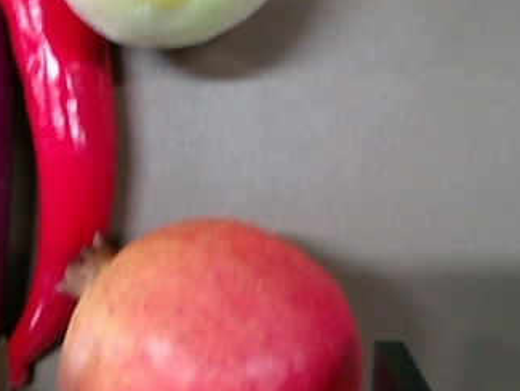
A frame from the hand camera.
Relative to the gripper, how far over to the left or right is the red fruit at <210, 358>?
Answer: Approximately 0.2 in to the right.
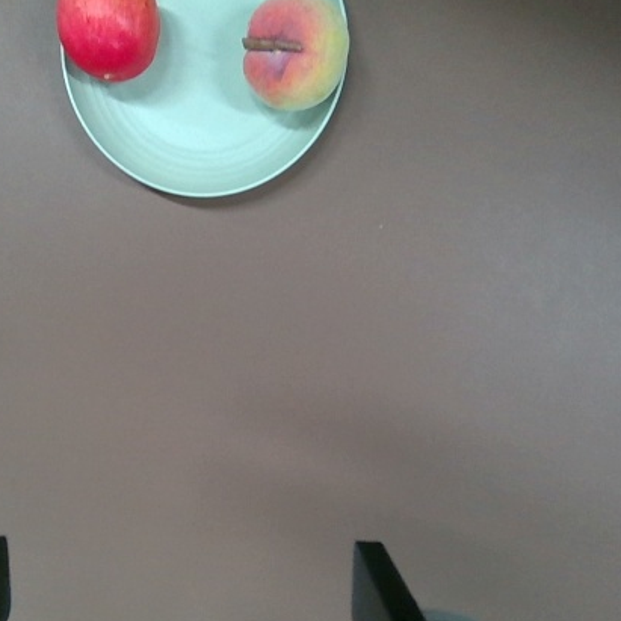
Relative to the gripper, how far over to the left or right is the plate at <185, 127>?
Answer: Approximately 0.7 in to the left.
